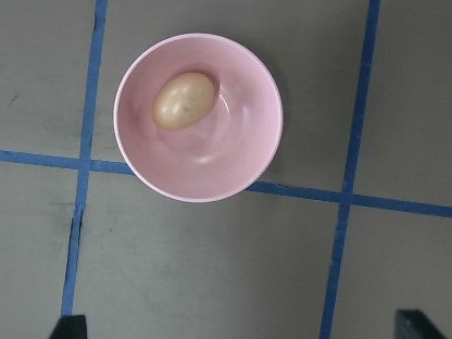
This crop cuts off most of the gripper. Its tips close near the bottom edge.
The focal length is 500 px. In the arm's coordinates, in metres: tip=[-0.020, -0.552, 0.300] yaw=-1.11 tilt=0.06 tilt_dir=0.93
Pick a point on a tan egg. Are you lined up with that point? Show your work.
Tan egg: pixel (184, 101)
Spot straight below the gripper: (221, 198)
Gap right in the picture ≈ -0.030 m
Gap up in the picture ≈ 0.079 m
Picture right, in the arm's axes = (cos(yaw), sin(yaw)) = (cos(-1.11), sin(-1.11)) = (0.445, -0.896)
Picture up, in the arm's axes = (-sin(yaw), cos(yaw)) = (0.896, 0.445)
Move = gap right × picture right + gap up × picture up = -0.030 × (0.445, -0.896) + 0.079 × (0.896, 0.445) = (0.057, 0.062) m
Goal = tip + move = (-0.020, -0.552) + (0.057, 0.062) = (0.037, -0.490) m
Distance to move = √(0.057² + 0.062²) = 0.084 m
Lined up (within 0.02 m)? 0.084 ≥ 0.02, so no
